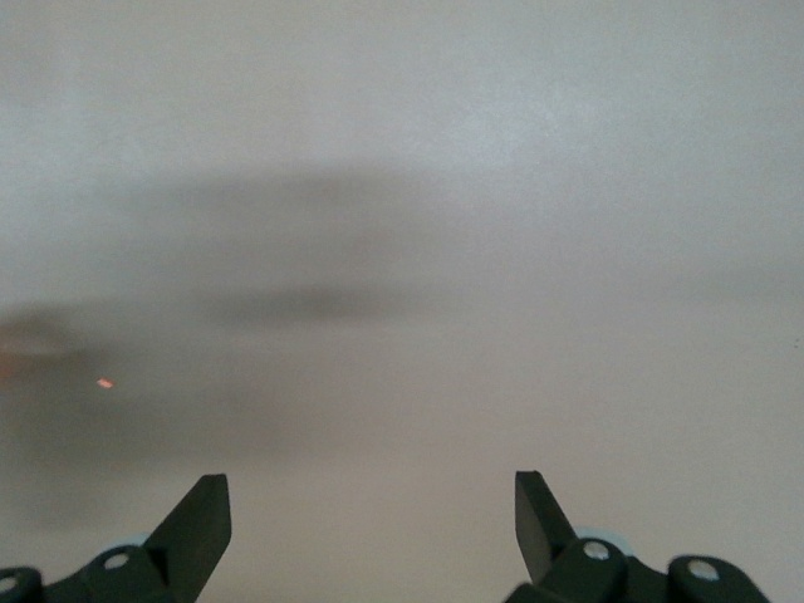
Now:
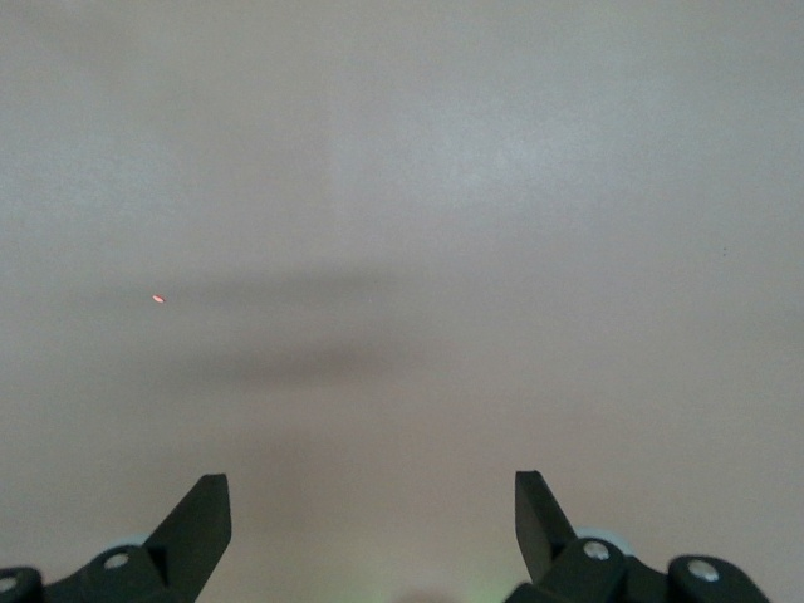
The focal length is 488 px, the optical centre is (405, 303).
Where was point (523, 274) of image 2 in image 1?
[546, 366]
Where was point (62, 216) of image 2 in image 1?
out of view
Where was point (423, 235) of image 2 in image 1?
[427, 319]
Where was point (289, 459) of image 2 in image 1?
[266, 555]
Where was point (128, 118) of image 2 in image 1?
[50, 167]
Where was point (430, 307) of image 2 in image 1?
[432, 400]
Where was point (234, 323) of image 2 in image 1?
[197, 412]
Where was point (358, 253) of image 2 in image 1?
[346, 338]
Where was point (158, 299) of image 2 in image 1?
[104, 383]
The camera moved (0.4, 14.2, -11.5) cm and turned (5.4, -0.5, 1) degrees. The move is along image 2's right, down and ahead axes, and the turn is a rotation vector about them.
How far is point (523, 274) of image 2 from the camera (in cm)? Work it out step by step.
Match in image 1: (546, 366)
Lens distortion: small
With the camera's turn undone = (546, 366) rotated by (-5.4, 0.5, -1) degrees = (555, 411)
Shift in y = 411 - 274 = 137 px
Pixels from centre = 411 - 303 = 108 px
Depth = (focal length * move down - pixels from centre * move ahead) / shift = (488 * 14.2 - 108 * (-11.5)) / 137 = (6929.6 - (-1242)) / 137 = 8171.6 / 137 = 59.6 cm
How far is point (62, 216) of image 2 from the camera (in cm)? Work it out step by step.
Match in image 1: out of view, so can't triangulate
Depth by eye ~ 59.6 cm
